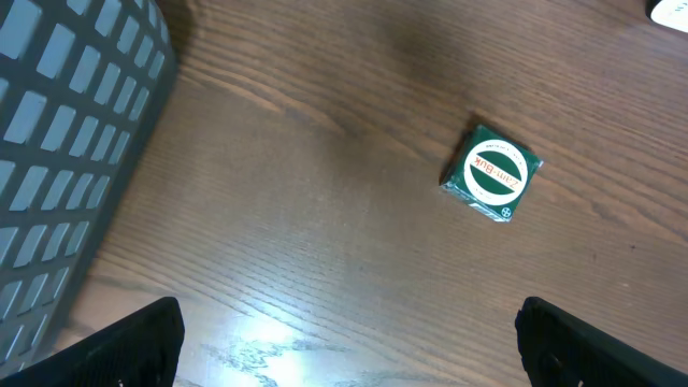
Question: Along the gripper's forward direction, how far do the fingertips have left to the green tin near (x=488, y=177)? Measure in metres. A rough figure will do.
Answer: 0.20 metres.

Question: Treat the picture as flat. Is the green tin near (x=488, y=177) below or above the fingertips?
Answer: Above.

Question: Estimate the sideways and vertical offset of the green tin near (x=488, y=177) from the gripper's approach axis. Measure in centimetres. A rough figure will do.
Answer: Right 12 centimetres, down 5 centimetres.

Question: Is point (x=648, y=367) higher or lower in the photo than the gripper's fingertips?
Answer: Lower.

